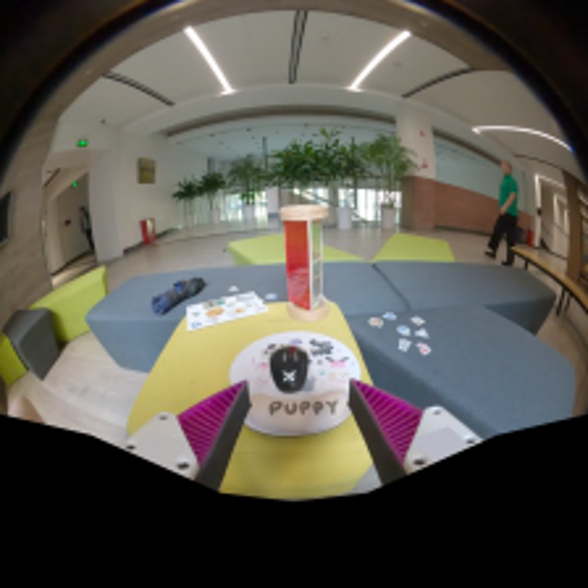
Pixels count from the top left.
depth at the surface at (402,132): 3.4 metres
depth at the surface at (450,140): 4.3 metres
depth at the surface at (337,216): 4.3 metres
depth at the surface at (479,221): 4.2 metres
depth at the surface at (108,337): 0.8 metres
